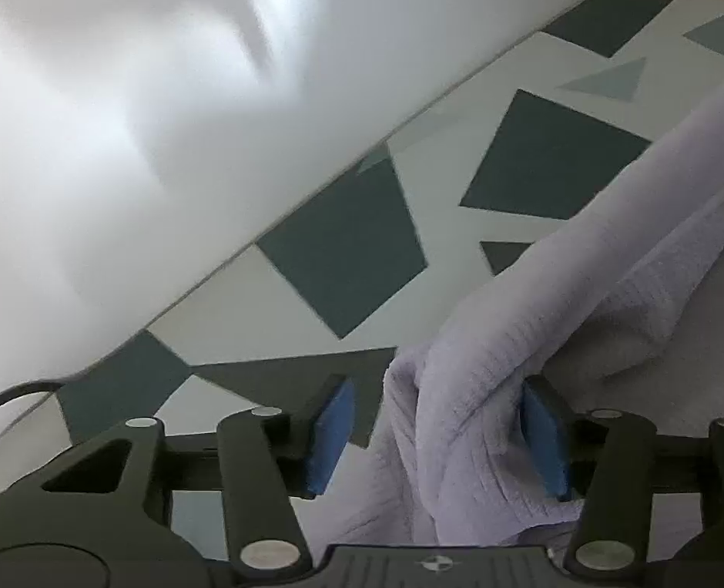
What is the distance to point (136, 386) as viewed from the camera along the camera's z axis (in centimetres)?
34.2

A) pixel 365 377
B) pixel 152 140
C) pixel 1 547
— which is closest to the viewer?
pixel 1 547

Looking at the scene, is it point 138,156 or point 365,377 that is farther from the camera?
point 138,156

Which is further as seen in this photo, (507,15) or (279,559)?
(507,15)

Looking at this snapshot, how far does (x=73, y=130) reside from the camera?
0.331 m

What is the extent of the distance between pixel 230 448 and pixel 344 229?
10.55 inches

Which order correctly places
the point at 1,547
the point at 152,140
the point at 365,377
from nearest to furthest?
1. the point at 1,547
2. the point at 365,377
3. the point at 152,140

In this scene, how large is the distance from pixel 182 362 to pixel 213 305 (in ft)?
0.139

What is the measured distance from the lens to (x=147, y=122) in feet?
1.150

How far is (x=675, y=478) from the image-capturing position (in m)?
0.081

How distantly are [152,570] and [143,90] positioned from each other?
0.345m

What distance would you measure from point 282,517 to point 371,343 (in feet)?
0.727

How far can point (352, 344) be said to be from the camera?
0.297 metres

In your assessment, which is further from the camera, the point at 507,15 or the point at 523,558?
the point at 507,15

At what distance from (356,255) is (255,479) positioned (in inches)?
10.15

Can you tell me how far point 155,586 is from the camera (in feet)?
0.181

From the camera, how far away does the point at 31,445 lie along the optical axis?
34.0cm

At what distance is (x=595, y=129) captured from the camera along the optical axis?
0.306 m

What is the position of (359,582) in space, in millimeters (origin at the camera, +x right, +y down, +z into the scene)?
(-1, 32, 58)

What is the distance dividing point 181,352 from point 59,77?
0.190m

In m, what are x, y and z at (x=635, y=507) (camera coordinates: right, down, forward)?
(0.035, 0.029, 0.067)

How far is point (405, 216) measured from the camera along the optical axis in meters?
0.333

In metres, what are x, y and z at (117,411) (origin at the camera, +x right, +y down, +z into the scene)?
(-0.156, 0.075, 0.336)
